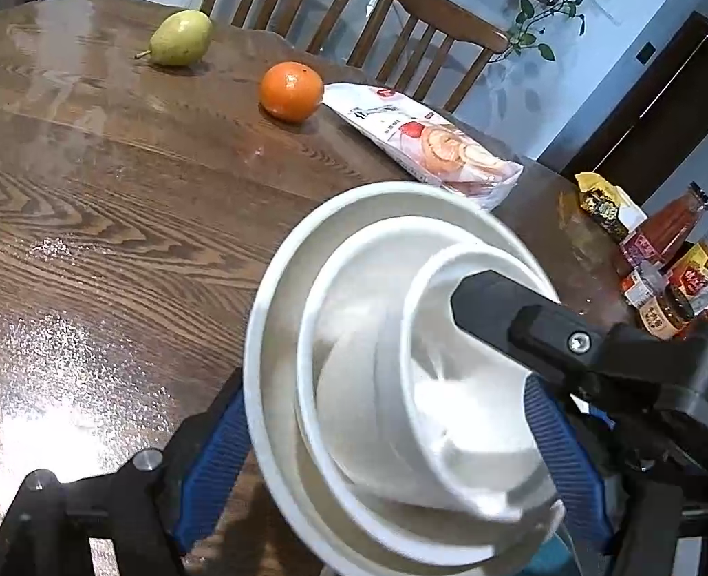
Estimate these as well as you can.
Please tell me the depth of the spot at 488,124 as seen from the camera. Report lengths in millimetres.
1450 millimetres

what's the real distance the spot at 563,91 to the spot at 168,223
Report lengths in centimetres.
157.5 centimetres

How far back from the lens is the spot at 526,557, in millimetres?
98 millimetres

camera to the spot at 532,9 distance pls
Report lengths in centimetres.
103.7 centimetres

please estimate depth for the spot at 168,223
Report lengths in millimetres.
236 millimetres

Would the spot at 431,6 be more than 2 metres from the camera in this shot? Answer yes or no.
No

